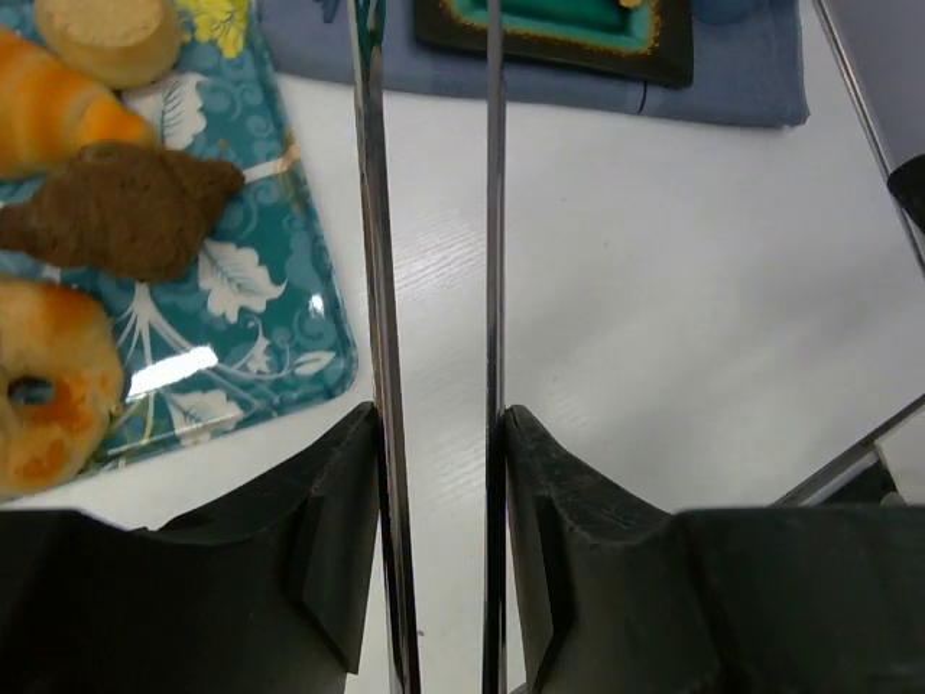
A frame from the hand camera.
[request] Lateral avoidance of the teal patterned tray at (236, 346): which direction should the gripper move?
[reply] right
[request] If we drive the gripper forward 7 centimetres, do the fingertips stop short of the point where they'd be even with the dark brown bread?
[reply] yes
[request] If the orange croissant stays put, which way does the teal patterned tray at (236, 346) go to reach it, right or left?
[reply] left
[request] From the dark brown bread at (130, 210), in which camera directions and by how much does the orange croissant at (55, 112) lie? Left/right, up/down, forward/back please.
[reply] left by 4.2 centimetres, up by 5.0 centimetres, forward by 0.7 centimetres
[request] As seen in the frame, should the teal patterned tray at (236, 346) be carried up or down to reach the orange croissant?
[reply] up
